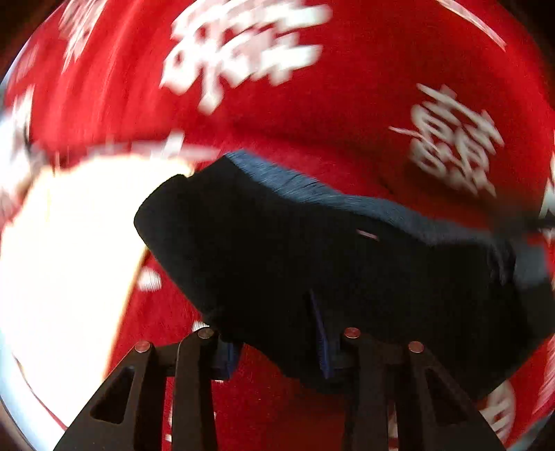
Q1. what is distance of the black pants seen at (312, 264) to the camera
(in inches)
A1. 6.0

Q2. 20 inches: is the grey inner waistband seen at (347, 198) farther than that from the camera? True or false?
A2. false

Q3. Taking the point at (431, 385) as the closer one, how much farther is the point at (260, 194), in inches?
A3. 5.2

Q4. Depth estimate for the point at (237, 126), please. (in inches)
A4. 10.2

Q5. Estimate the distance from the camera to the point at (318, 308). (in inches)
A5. 3.9

